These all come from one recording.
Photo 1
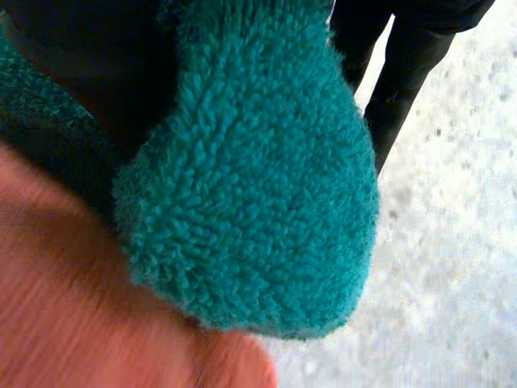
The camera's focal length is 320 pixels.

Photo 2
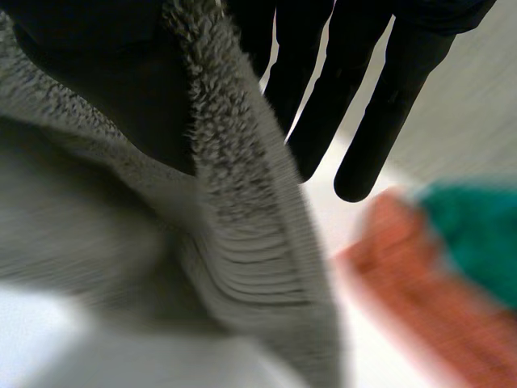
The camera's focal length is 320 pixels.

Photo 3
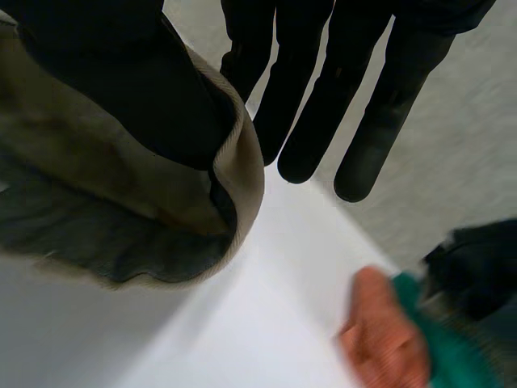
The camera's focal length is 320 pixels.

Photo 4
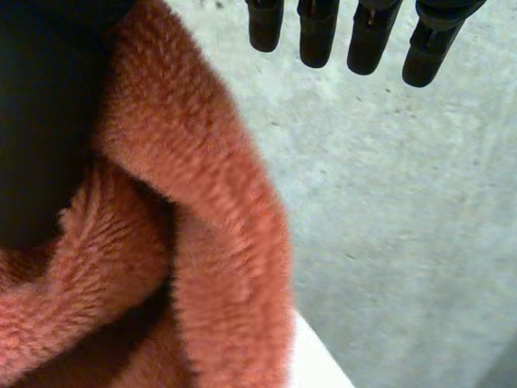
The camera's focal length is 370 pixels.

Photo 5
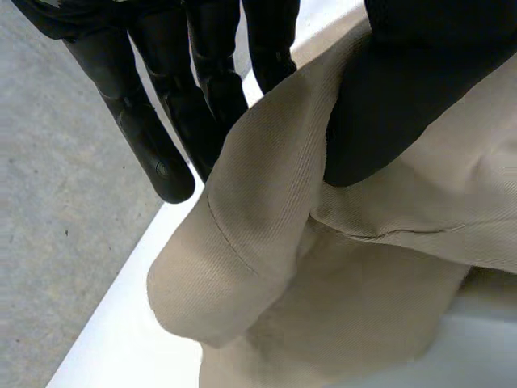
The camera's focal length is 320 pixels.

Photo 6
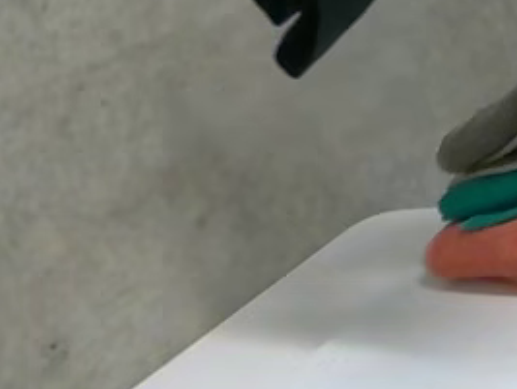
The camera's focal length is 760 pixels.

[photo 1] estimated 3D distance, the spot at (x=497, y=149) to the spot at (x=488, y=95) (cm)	8.3
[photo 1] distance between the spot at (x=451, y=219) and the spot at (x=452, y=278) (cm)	8.4
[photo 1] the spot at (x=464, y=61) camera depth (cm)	48.2
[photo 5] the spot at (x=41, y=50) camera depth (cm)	45.9
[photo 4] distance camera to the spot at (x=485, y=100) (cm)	64.6
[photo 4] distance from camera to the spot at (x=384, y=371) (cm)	79.6
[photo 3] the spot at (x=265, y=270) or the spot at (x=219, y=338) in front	spot at (x=219, y=338)
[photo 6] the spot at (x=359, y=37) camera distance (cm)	100.3
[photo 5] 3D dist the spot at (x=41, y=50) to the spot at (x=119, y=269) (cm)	34.9
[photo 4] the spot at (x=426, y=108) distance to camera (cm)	61.4
